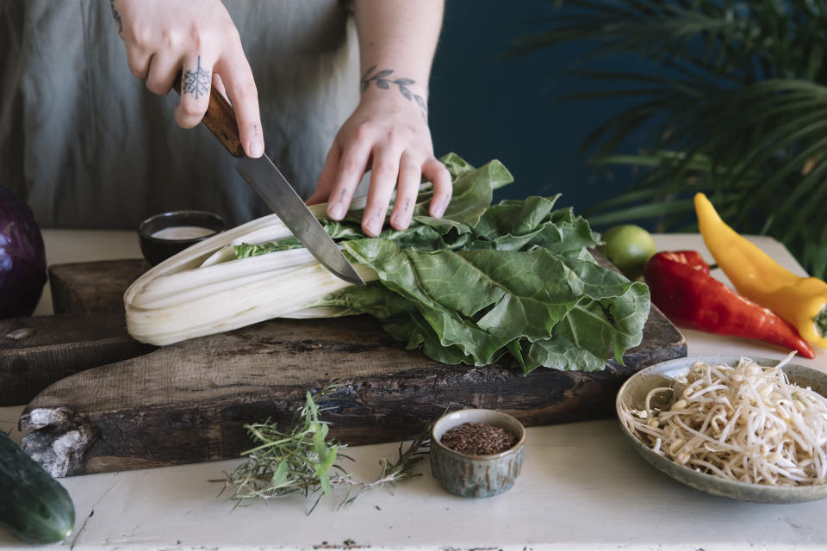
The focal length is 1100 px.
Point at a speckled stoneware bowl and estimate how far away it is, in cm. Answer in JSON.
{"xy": [476, 466], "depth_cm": 77.1}
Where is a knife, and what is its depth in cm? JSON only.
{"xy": [276, 190], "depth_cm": 86.5}
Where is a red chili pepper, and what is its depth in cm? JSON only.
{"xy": [712, 302], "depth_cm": 99.1}
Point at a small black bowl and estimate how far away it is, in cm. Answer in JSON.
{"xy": [172, 239], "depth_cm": 95.6}
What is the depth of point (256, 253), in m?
0.895
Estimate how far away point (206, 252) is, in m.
0.906
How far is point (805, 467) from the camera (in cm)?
78.9
